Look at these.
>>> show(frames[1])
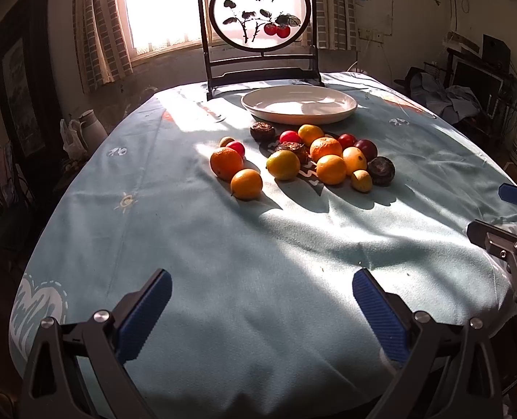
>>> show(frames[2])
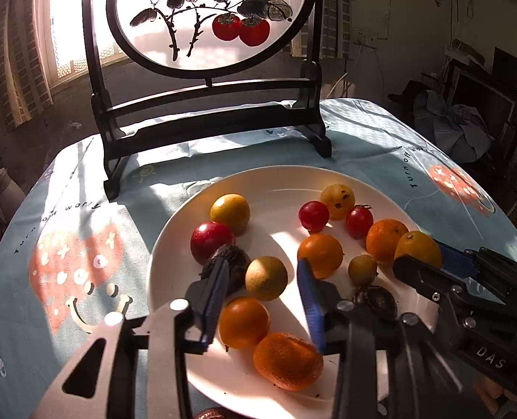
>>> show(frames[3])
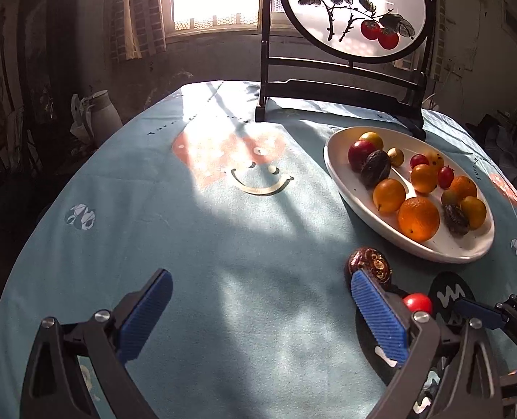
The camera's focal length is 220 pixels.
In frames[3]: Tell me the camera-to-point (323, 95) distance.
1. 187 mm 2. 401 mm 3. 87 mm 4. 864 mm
2
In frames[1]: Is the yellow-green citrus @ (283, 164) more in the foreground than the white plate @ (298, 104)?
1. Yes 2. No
1
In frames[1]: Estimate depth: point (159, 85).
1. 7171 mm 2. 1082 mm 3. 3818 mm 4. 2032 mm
2
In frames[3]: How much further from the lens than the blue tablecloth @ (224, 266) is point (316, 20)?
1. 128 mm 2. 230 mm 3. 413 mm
1
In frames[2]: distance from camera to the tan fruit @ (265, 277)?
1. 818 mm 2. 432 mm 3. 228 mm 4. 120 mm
4
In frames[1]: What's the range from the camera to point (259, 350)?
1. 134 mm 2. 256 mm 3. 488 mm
1
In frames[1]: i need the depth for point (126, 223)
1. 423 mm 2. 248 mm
2
